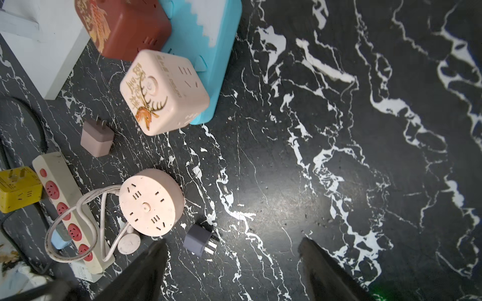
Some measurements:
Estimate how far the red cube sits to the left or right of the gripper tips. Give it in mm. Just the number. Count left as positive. 97
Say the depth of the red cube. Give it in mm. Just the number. 151
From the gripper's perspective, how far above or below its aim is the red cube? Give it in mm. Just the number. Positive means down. -115
